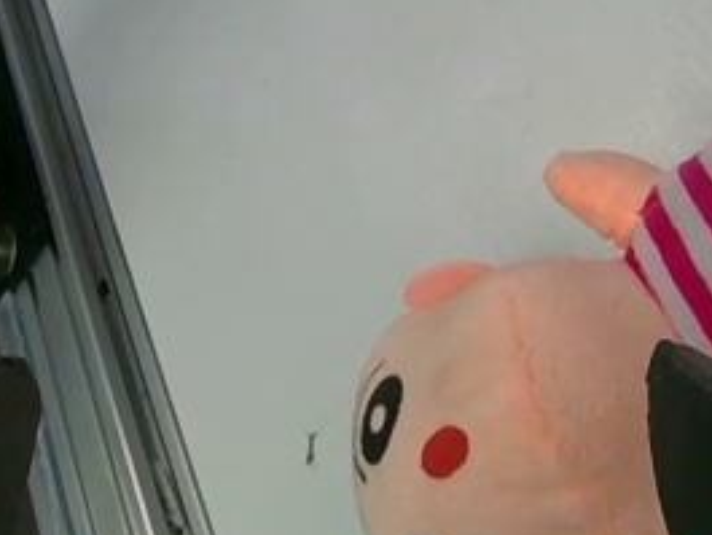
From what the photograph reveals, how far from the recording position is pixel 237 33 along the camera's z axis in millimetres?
482

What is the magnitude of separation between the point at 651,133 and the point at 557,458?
0.431 ft

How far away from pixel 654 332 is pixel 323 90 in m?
0.234

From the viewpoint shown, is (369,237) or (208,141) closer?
(369,237)

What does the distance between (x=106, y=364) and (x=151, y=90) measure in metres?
0.138

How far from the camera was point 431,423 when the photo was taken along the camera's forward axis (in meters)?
0.236

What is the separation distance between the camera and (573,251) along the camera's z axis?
327mm

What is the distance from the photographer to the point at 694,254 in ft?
0.728

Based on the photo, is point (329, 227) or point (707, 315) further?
point (329, 227)

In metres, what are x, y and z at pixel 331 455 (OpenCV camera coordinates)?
(-0.009, 0.070, 0.399)

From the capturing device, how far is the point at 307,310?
419 mm

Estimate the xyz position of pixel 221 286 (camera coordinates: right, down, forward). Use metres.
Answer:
(-0.058, 0.008, 0.466)

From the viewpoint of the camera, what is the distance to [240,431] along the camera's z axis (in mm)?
443

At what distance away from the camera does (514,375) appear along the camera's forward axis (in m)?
0.222

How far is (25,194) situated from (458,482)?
0.442 m

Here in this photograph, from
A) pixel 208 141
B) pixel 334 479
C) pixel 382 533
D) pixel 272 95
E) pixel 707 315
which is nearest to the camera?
pixel 707 315

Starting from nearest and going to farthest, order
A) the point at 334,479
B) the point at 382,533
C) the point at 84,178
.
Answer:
the point at 382,533
the point at 334,479
the point at 84,178

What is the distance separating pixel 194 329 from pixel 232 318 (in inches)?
1.19

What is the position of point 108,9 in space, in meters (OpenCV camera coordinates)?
(-0.135, -0.141, 0.579)

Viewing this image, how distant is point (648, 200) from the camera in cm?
24.2

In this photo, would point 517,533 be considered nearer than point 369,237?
Yes

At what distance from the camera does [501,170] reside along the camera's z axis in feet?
1.160

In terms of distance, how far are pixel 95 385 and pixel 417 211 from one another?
229 mm
